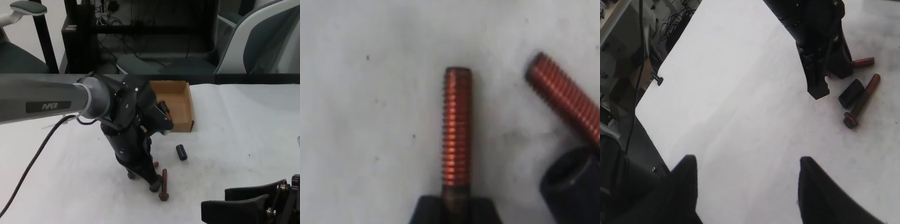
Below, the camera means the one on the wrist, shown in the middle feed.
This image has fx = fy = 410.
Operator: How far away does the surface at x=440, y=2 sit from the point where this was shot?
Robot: 11.8 cm.
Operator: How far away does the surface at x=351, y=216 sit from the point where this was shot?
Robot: 12.5 cm.
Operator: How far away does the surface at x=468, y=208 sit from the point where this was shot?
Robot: 10.7 cm.
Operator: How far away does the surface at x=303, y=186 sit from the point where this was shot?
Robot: 12.3 cm.
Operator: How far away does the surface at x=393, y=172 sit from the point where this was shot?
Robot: 12.3 cm.
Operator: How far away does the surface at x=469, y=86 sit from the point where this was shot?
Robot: 10.9 cm.
